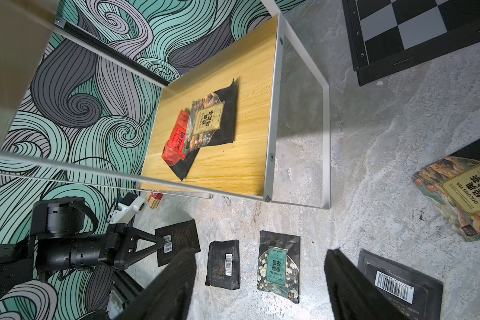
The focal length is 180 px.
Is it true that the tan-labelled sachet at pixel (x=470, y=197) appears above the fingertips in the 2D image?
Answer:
Yes.
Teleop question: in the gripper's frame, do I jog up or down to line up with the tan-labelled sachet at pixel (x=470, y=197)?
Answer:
Down.
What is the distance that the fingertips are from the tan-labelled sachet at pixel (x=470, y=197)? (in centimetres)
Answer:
24.3 centimetres.
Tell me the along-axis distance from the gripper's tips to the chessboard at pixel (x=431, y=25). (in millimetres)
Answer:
200 millimetres.
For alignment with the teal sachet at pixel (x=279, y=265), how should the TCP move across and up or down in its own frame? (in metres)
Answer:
Right: 0.036 metres, down: 0.200 metres.
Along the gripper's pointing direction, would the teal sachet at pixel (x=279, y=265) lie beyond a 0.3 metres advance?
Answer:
No.
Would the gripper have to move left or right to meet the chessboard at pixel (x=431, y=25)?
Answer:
Right.
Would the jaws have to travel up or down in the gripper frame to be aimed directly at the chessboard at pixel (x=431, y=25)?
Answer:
Up.
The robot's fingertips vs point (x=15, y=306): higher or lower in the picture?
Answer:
Higher.
